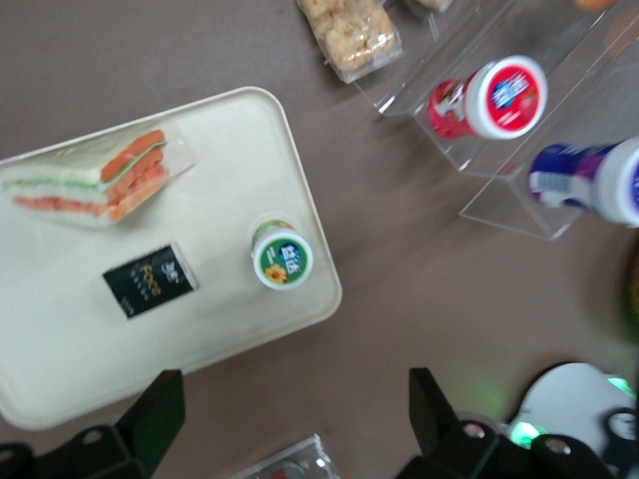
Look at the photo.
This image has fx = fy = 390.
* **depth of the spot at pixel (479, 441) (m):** 0.09
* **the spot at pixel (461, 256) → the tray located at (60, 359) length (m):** 0.47
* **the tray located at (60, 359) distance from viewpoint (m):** 0.41
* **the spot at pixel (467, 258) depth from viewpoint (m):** 0.48
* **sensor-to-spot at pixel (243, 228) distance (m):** 0.42
